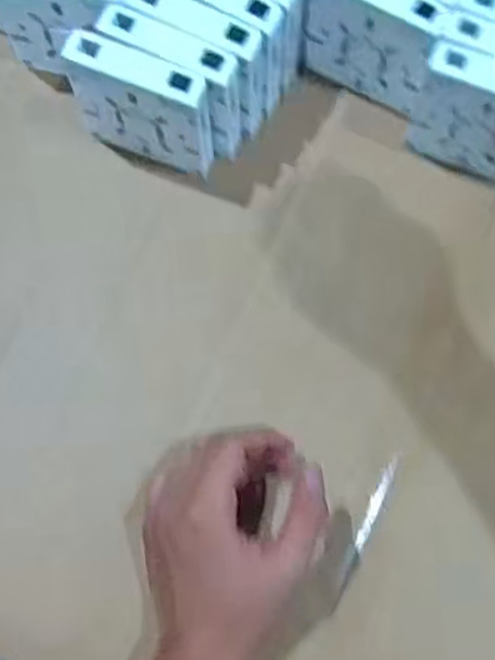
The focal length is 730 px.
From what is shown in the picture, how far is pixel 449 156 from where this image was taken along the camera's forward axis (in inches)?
20.60

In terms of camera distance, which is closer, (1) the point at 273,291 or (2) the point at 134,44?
(2) the point at 134,44

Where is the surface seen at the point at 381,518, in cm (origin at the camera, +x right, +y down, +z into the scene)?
(8.7, 12.3, 46.0)

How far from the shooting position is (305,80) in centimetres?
54.8

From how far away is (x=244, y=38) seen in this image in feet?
1.519

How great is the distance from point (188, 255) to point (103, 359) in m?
0.093

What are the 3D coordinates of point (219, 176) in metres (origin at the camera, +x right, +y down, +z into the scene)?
(-0.019, -0.104, 0.536)

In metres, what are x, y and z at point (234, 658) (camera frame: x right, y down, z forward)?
(-0.008, 0.187, 0.395)

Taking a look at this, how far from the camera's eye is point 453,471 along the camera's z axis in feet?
1.528

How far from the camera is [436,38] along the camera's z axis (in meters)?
0.459

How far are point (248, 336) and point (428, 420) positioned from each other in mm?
135

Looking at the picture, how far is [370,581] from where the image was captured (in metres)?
0.448

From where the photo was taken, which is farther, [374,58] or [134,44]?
[374,58]

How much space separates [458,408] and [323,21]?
0.265m

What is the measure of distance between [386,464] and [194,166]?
0.243m

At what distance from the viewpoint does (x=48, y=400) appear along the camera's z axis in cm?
51.1

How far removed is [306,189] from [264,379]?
0.439ft

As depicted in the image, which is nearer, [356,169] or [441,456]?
[441,456]

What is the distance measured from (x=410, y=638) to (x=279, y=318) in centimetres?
22.8

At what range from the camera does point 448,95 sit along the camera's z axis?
0.481 metres

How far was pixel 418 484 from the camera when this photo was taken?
464mm
